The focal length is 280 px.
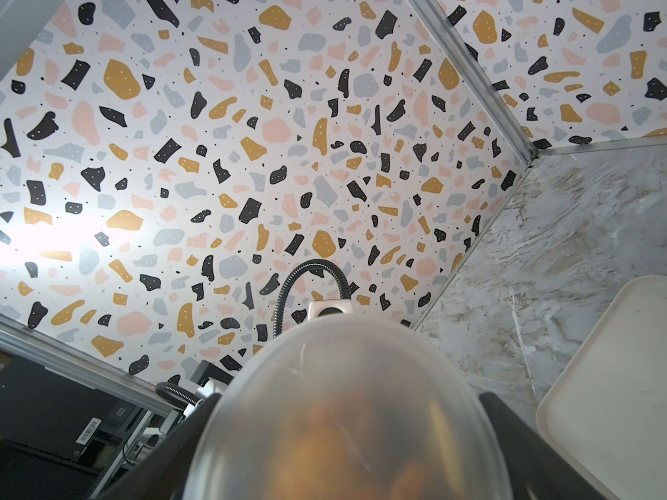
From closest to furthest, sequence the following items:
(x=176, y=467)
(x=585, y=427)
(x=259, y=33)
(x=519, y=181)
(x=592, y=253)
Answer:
(x=176, y=467) → (x=585, y=427) → (x=592, y=253) → (x=259, y=33) → (x=519, y=181)

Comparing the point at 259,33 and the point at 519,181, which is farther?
the point at 519,181

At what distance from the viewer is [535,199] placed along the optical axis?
24.53 inches

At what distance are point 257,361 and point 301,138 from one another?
2.014ft

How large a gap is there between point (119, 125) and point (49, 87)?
114mm

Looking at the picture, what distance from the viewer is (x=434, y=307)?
27.22 inches

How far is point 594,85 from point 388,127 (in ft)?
1.335

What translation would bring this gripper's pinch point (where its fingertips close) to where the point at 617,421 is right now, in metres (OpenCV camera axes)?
(0.342, 0.147, 0.226)

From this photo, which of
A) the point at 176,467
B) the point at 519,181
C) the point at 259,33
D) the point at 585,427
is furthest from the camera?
the point at 519,181

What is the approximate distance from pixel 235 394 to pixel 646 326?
0.519 meters

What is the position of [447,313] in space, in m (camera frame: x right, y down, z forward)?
(0.272, 0.140, 0.644)

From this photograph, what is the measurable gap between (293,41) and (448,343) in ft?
2.265

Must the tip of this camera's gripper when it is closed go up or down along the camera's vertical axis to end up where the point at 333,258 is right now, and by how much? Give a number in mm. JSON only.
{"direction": "up", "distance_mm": 30}

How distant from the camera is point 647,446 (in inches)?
11.48

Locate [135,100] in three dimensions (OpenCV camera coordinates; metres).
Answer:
(-0.384, -0.272, 0.573)

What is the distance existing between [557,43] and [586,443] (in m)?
0.622

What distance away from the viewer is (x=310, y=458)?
0.078 meters

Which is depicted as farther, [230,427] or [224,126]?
[224,126]

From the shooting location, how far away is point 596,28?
43.7 cm

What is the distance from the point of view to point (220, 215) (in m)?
0.639

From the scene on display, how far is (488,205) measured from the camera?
767mm

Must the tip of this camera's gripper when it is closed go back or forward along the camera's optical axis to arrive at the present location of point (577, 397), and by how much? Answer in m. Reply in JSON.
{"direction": "forward", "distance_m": 0.268}

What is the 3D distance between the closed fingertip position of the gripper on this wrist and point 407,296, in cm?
70.8

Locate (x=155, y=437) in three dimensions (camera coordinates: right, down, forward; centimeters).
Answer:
(-46.8, 46.3, 77.8)

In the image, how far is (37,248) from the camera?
0.576 meters

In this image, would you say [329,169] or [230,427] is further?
[329,169]

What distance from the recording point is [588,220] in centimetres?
49.1
